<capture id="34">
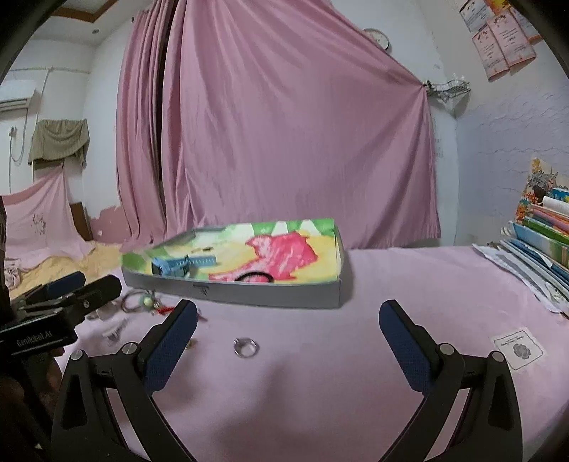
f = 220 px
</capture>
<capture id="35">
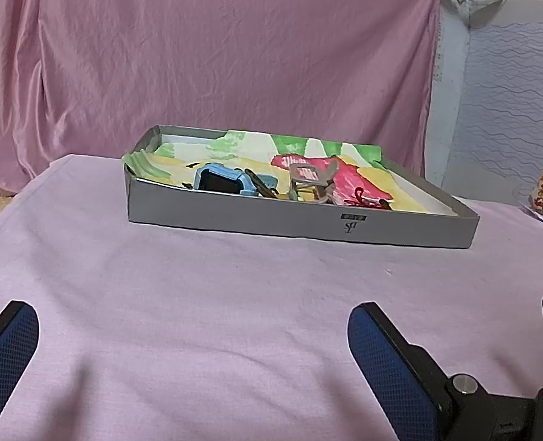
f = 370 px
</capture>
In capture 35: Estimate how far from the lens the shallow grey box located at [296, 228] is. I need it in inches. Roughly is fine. 12
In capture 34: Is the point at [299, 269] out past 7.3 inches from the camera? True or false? true
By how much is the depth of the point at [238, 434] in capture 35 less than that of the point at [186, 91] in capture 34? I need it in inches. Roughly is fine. 34
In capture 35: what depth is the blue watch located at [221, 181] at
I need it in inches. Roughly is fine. 12
